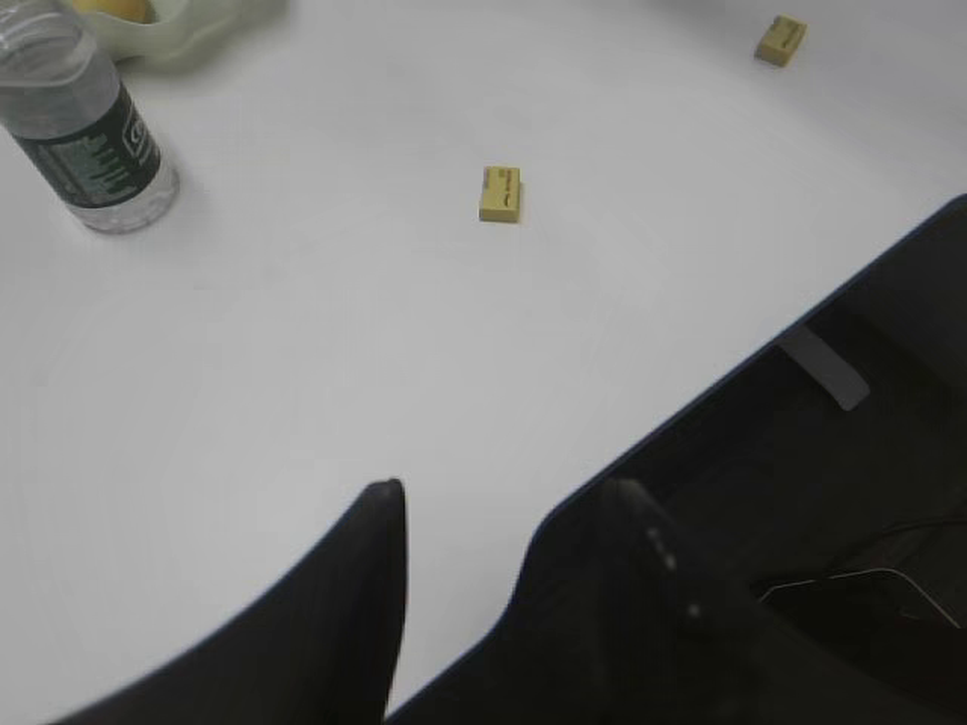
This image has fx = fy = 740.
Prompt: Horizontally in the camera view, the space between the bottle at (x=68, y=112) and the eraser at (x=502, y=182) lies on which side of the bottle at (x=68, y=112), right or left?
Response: Right

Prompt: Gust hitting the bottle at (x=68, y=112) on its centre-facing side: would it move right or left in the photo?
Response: Left

